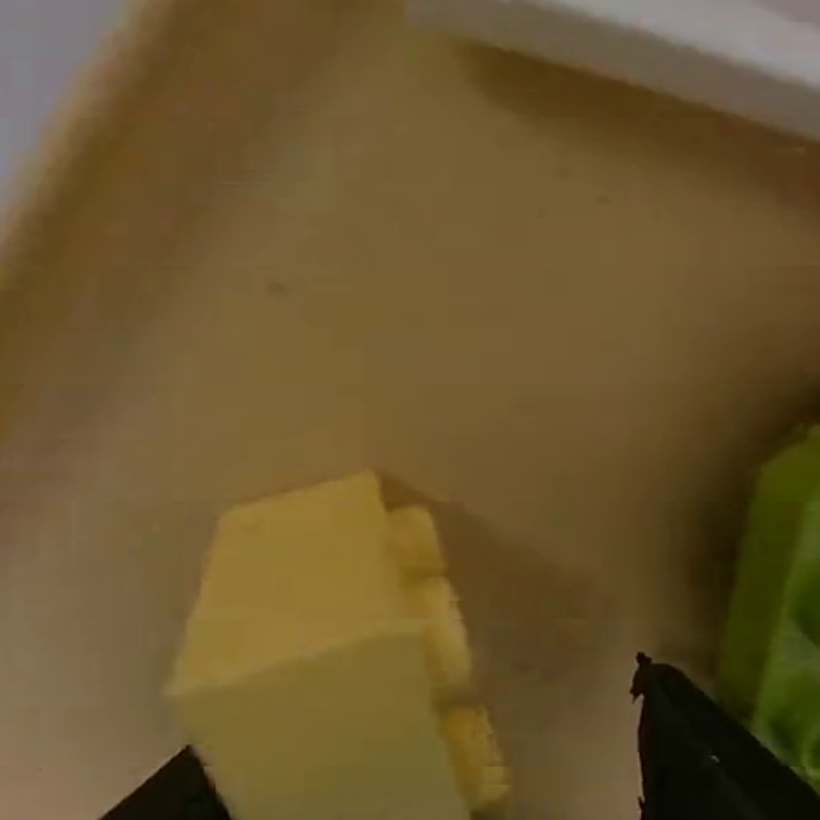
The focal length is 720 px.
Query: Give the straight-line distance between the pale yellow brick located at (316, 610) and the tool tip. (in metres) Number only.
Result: 0.043
